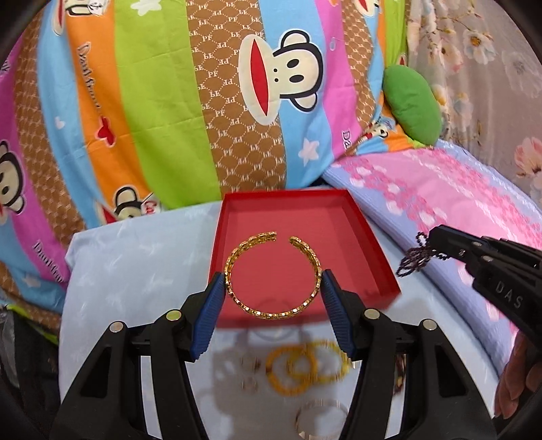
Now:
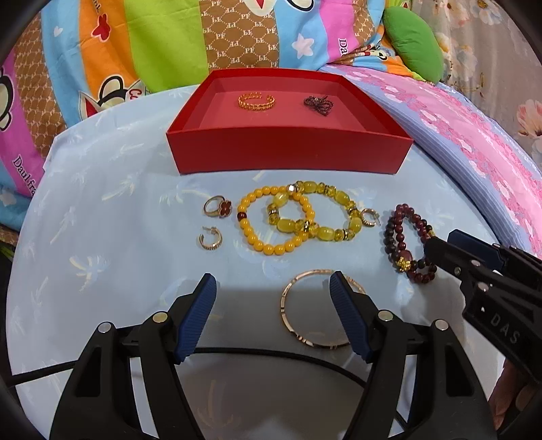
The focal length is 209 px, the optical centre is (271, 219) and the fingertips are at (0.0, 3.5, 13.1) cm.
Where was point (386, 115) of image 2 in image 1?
[385, 262]
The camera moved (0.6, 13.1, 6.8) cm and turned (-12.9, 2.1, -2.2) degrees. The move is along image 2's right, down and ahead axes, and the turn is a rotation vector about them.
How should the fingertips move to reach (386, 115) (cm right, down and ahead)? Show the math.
Match in image 1: (385, 262)
Lens distortion: too large to triangulate
Depth ≈ 20.9 cm
Right of the camera ≈ 14.4 cm
Down from the camera ≈ -13.0 cm
Offset = (right, down, depth) − fingertips = (14.4, -13.0, 20.9) − (0.0, 3.5, 13.1) = (14.4, -16.5, 7.8) cm
Between the fingers? no
